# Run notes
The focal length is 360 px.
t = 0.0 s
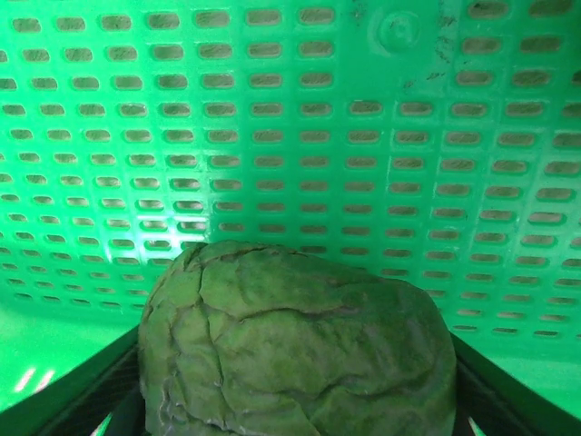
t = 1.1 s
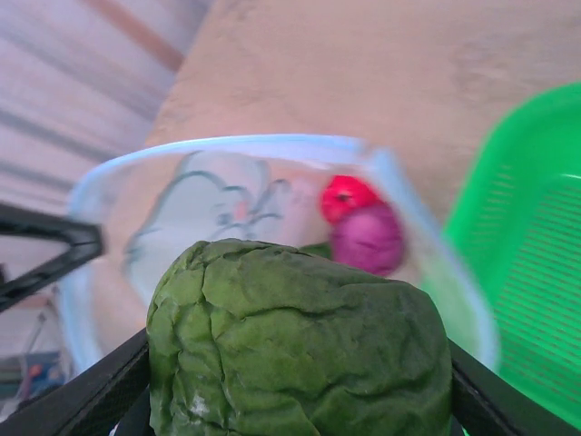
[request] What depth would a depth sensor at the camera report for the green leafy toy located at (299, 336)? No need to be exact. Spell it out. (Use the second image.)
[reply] Sixty-five millimetres
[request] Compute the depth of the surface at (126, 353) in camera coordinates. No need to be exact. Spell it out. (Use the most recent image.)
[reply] Seventy-three millimetres
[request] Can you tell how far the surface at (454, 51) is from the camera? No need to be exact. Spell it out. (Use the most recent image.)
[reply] Three hundred ninety-nine millimetres
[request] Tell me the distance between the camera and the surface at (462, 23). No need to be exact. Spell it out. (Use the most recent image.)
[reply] Four hundred two millimetres
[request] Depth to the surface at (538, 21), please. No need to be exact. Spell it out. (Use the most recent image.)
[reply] Three hundred sixty-three millimetres
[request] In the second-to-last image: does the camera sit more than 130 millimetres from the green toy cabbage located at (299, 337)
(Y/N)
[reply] N
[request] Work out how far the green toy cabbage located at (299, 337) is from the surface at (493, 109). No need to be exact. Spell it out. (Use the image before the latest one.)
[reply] Sixty-six millimetres
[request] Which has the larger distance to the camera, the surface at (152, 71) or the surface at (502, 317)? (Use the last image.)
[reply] The surface at (152, 71)
